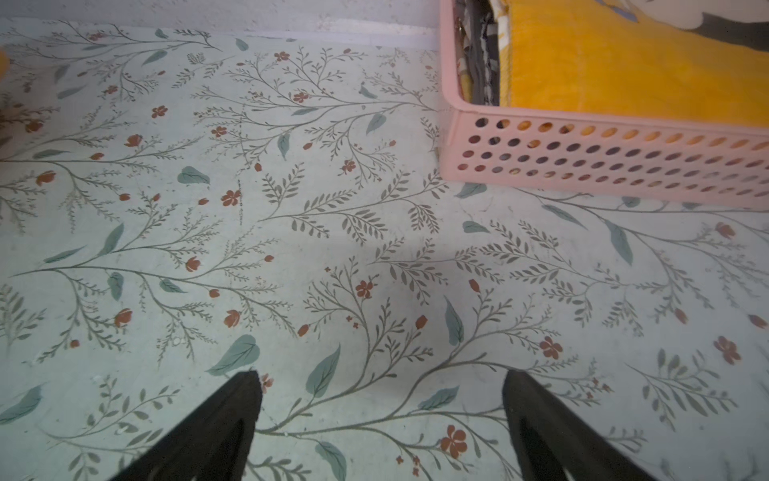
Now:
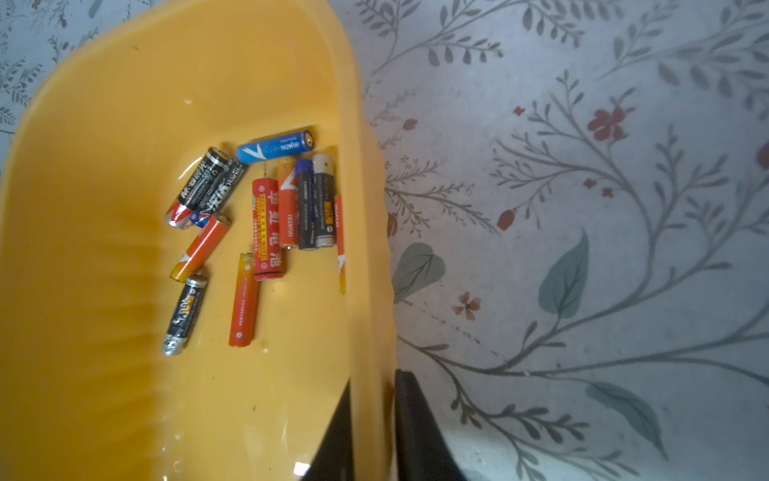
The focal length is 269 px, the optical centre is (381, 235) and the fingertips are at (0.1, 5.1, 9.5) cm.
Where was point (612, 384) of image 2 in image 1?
[330, 443]
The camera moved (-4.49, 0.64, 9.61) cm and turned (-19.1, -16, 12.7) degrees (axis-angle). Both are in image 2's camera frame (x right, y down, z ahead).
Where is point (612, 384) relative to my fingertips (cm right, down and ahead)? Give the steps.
Match in image 1: (330, 443)
Lens distortion: small
Corrected for the turn = (330, 443) rotated by (19.1, 16, -12.7) degrees = (439, 324)
Shift in x = 439 − 612 = -173 px
Pixels from centre = 439 − 381 = 58 px
Depth = (focal length × move right − pixels from centre × move ahead) / shift = (269 × (-4.49) − 58 × 9.61) / (-173) = (-1207.81 − 557.38) / (-173) = -1765.19 / (-173) = 10.2 cm
Right of the camera ≈ 8.8 cm
Down from the camera ≈ 5.3 cm
Offset = (right, down, depth) − fingertips = (8.8, 5.3, 10.2) − (0.1, 5.1, 9.5) = (8.7, 0.2, 0.7) cm
Between the fingers? no
